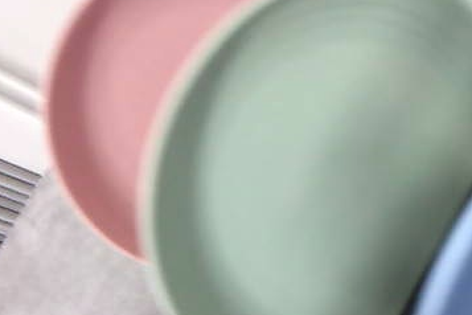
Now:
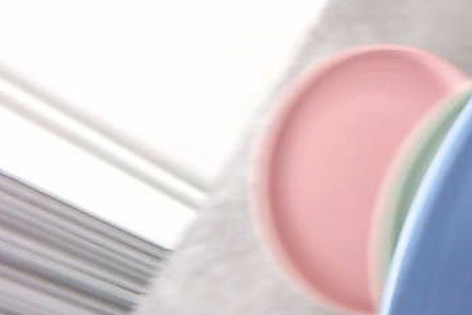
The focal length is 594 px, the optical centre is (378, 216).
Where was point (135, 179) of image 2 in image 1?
[16, 107]
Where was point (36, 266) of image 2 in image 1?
out of view
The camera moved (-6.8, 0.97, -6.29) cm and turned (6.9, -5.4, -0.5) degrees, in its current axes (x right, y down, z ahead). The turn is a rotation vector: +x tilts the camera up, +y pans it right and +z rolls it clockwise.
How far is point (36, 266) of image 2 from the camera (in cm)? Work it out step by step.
In image 1: out of view, so can't triangulate
Estimated depth: about 141.0 cm
